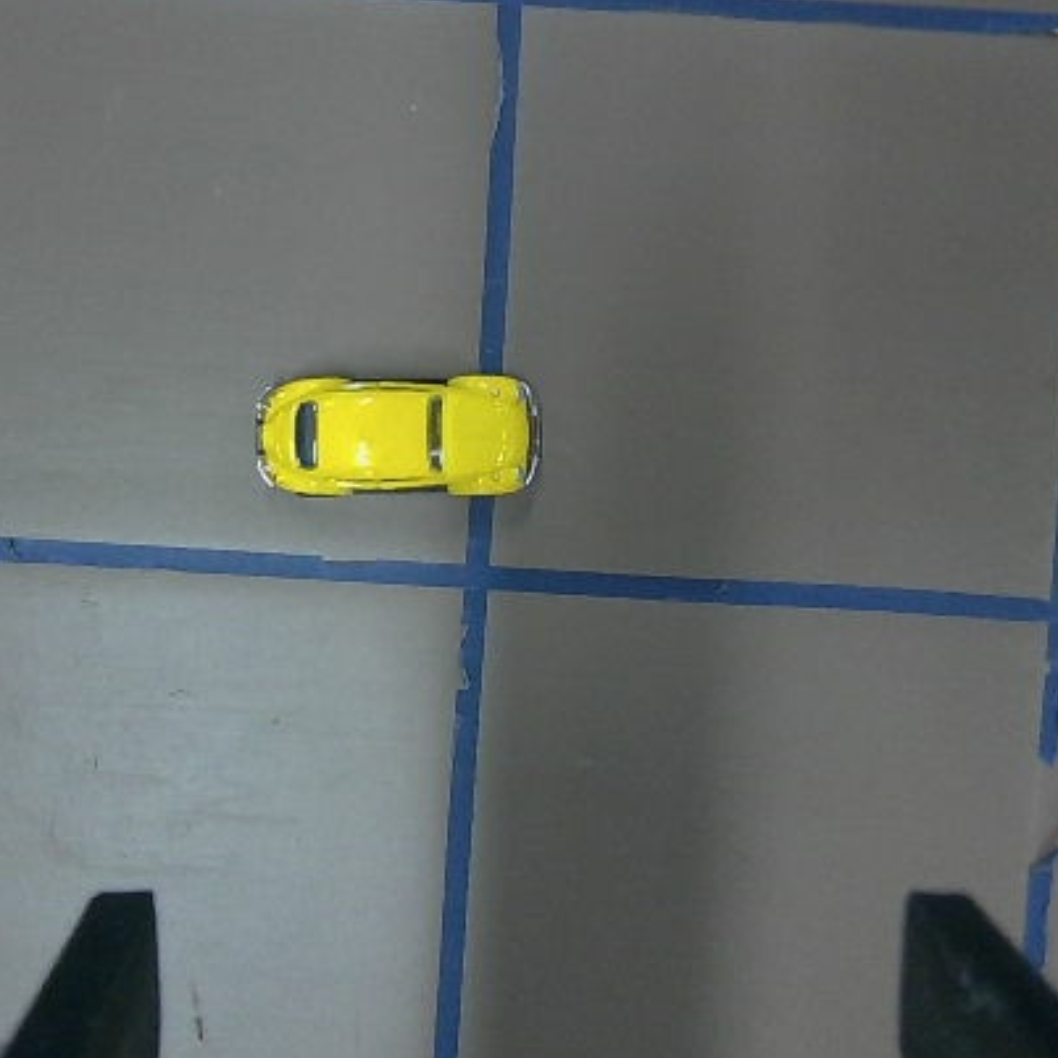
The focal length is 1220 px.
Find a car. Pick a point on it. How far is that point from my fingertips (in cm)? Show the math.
Where the fingertips would meet: at (519, 920), depth: about 16.0 cm
Car: at (332, 438), depth: about 47.0 cm
Forward = object depth - fingertip depth = 47.0 - 16.0 = 31.0 cm
Right of the fingertips: about -4.9 cm
Down from the fingertips: about -7.3 cm
Straight-line distance = sqrt(forward^2 + right^2 + down^2) = sqrt(31.0^2 + (-4.9)^2 + (-7.3)^2) = 32.2 cm
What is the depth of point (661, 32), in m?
0.495
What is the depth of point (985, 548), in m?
0.500
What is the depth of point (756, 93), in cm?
49.5
